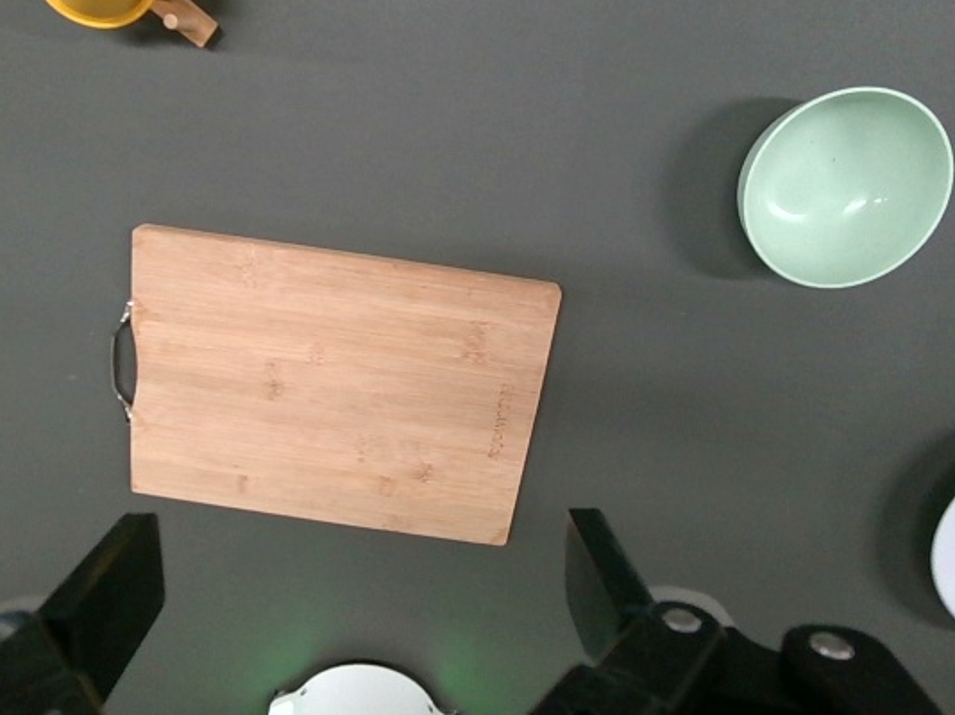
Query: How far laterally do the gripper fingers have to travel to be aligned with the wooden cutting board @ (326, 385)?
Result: About 5.7cm left.
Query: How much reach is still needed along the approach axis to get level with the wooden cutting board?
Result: Around 39.1cm forward.
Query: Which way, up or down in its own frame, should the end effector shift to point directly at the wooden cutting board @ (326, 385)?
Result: Move the gripper down.
